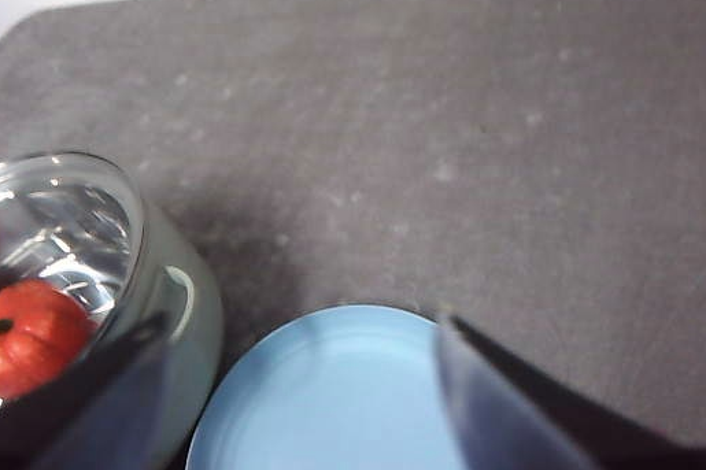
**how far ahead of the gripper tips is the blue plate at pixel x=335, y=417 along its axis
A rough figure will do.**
Close to 21 cm.

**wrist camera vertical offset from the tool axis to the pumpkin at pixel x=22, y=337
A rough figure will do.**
Target offset 14 cm down.

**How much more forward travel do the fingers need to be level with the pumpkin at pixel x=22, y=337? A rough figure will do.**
The pumpkin at pixel x=22, y=337: 22 cm.

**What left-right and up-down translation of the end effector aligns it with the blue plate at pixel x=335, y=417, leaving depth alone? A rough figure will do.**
2 cm to the right and 20 cm down to line up with the blue plate at pixel x=335, y=417.

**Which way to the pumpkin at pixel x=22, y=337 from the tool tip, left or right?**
The answer is left.

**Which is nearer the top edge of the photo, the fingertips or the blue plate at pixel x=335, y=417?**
The fingertips are nearer the top of the photo than the blue plate at pixel x=335, y=417.

